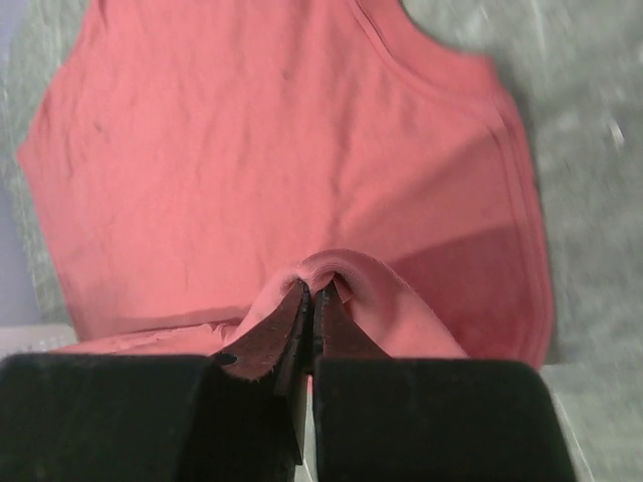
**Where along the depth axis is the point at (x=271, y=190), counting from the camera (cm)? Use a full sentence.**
The point at (x=271, y=190) lies at roughly 29.3 cm from the camera.

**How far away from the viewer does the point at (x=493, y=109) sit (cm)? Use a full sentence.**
The point at (x=493, y=109) has a depth from the camera of 19.3 cm.

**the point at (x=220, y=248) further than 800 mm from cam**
no

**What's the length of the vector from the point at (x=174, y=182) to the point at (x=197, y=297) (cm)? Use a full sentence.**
The direct distance between the point at (x=174, y=182) and the point at (x=197, y=297) works out to 11.1 cm.

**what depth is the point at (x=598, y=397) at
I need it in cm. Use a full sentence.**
Seen from the camera, the point at (x=598, y=397) lies at a depth of 18.4 cm.

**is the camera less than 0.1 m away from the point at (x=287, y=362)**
yes

